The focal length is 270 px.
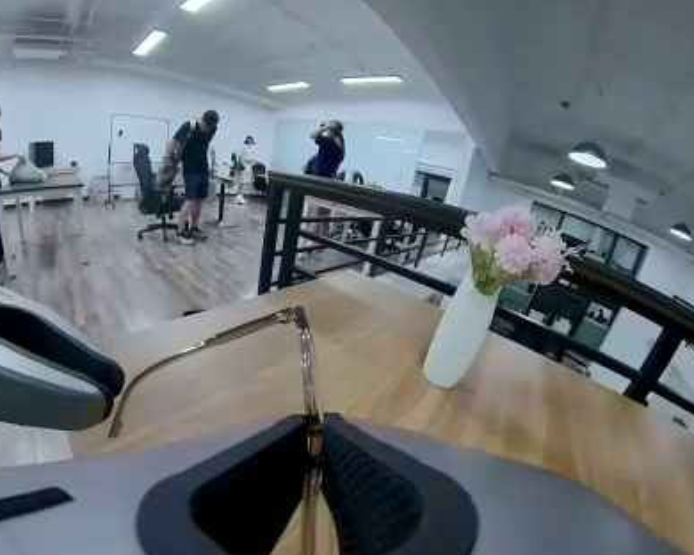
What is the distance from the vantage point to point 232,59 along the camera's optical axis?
3890mm

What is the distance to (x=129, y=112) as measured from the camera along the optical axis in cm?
354.8

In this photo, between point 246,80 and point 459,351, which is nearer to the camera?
point 459,351

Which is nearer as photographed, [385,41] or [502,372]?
[502,372]

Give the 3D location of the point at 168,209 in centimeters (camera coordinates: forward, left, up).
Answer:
(273.5, 210.6, 83.5)

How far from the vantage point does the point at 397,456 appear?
0.074 meters

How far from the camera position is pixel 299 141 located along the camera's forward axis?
5060 millimetres

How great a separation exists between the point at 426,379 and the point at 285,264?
94.1cm

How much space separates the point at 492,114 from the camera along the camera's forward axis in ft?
10.942

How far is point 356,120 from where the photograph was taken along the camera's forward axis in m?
4.947

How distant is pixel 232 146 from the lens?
4.906m

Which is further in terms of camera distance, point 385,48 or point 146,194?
point 385,48

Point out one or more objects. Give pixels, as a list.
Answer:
- glasses [310, 370]

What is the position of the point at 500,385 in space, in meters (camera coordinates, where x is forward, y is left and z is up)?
(0.461, -0.295, -0.201)

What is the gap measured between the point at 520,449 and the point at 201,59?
20.453 feet

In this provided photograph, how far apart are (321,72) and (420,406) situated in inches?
225.74

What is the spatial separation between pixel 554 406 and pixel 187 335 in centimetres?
68.2

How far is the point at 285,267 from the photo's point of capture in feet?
4.094
